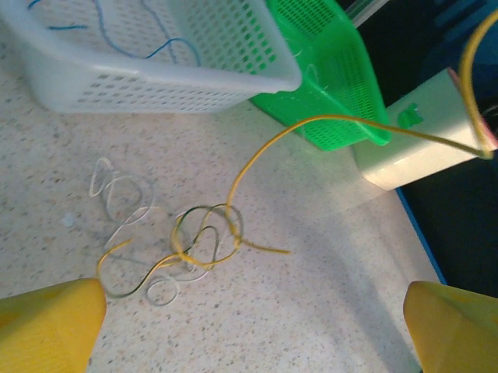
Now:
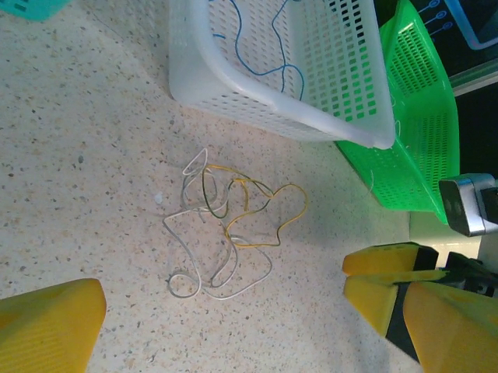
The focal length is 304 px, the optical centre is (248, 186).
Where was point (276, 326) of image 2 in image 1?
[251, 302]
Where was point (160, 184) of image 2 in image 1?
[65, 205]
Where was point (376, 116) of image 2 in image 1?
[276, 62]
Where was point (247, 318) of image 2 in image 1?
[216, 306]
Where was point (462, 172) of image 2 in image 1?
[384, 95]
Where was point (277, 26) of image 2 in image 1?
[149, 4]
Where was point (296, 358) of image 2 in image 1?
[283, 324]
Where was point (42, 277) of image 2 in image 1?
out of view
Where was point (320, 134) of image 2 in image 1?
[226, 97]
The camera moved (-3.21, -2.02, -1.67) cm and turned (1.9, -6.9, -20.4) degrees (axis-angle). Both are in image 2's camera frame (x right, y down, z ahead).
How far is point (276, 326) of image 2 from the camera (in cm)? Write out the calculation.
Match in image 1: (251, 302)
Lens distortion: small
With the camera's turn undone = (251, 302) rotated by (-1.9, 6.9, 20.4) degrees = (244, 314)
Disparity in x = 244 - 276 = -32 px
Pixels from centre = 244 - 248 = -4 px
Depth = (focal length · move right - pixels from centre · move ahead) / disparity = (304 · (-3.21) - (-4) · (-1.67)) / (-32) = (-975.84 - 6.68) / (-32) = -982.52 / (-32) = 30.7 cm
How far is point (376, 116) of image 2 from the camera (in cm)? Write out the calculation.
Match in image 1: (276, 62)
Lens distortion: small
With the camera's turn undone = (276, 62) rotated by (-1.9, 6.9, 20.4) degrees = (353, 94)
Disparity in x = 353 - 376 = -23 px
Pixels from centre = 353 - 248 = 105 px
Depth = (focal length · move right - pixels from centre · move ahead) / disparity = (304 · (-3.21) - 105 · (-1.67)) / (-23) = (-975.84 - (-175.35)) / (-23) = -800.49 / (-23) = 34.8 cm
